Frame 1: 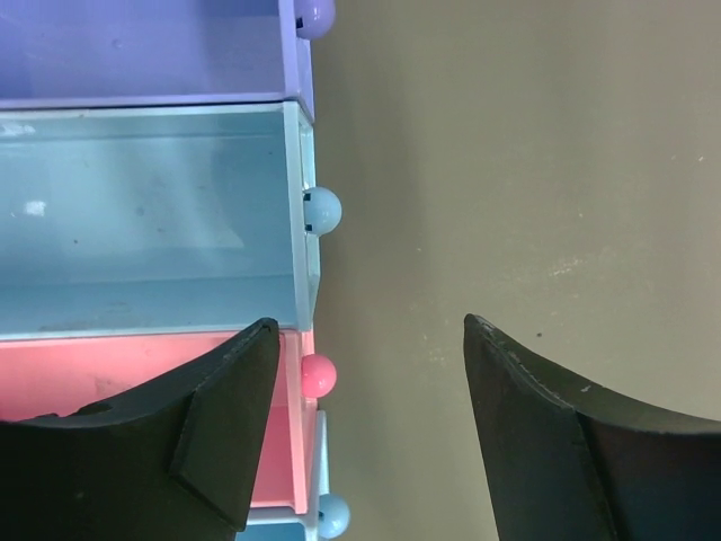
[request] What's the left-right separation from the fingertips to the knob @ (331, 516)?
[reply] 1.5 cm to the left
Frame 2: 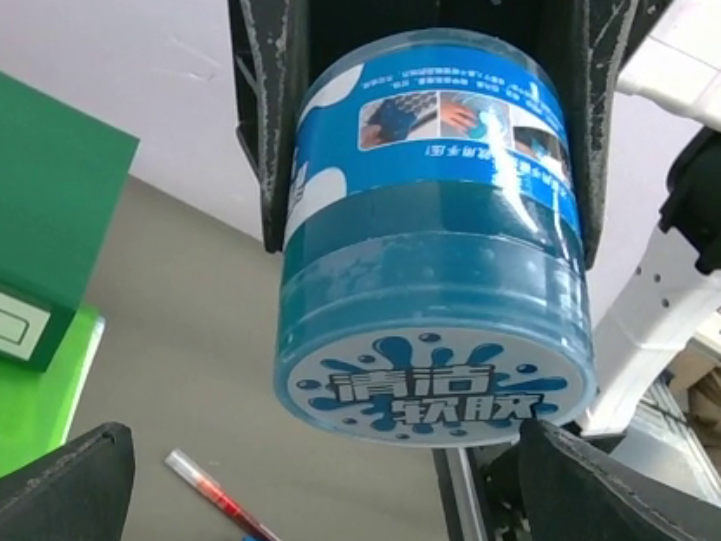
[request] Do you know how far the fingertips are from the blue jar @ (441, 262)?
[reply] ~5.3 cm
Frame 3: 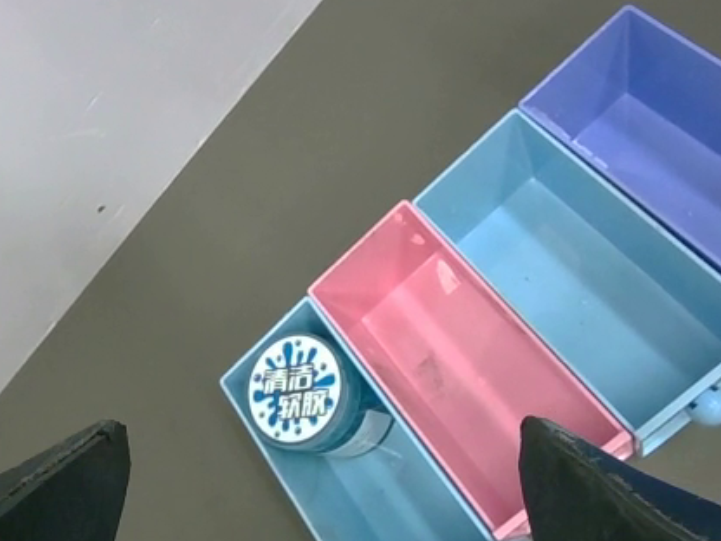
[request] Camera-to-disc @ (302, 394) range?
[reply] ~36.5 cm
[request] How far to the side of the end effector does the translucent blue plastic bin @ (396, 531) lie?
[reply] 4.5 cm to the right
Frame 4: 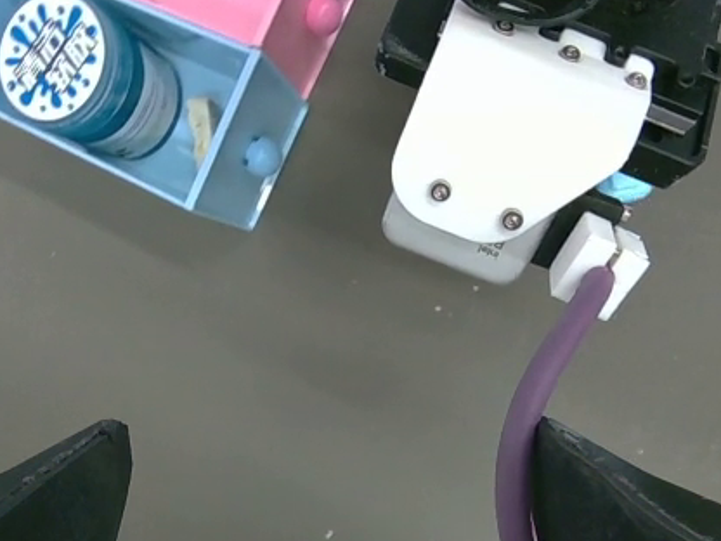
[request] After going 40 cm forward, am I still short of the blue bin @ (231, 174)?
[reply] No
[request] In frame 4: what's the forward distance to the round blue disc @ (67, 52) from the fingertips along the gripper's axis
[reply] ~22.1 cm
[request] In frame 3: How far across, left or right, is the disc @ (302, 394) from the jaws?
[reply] 0.9 cm to the left
